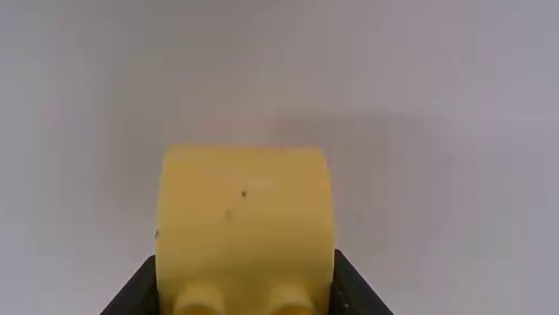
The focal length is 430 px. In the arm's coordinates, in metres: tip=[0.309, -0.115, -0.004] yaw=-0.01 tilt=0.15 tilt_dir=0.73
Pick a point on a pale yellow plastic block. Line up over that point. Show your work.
Pale yellow plastic block: at (246, 243)
Spot straight below the gripper: (244, 277)
Gap right in the picture: about 0.000 m
Gap up in the picture: about 0.018 m
Picture right, in the arm's axes = (cos(yaw), sin(yaw)) = (cos(-0.01), sin(-0.01)) = (1.000, -0.010)
Picture up, in the arm's axes = (-sin(yaw), cos(yaw)) = (0.010, 1.000)
Move = gap right * picture right + gap up * picture up = 0.000 * (1.000, -0.010) + 0.018 * (0.010, 1.000) = (0.000, 0.018) m
Target = tip + move = (0.309, -0.115) + (0.000, 0.018) = (0.309, -0.097) m
Length of the move = sqrt(0.000^2 + 0.018^2) = 0.018 m
Lined up before moving (within 0.02 m)? 0.018 < 0.02, so yes
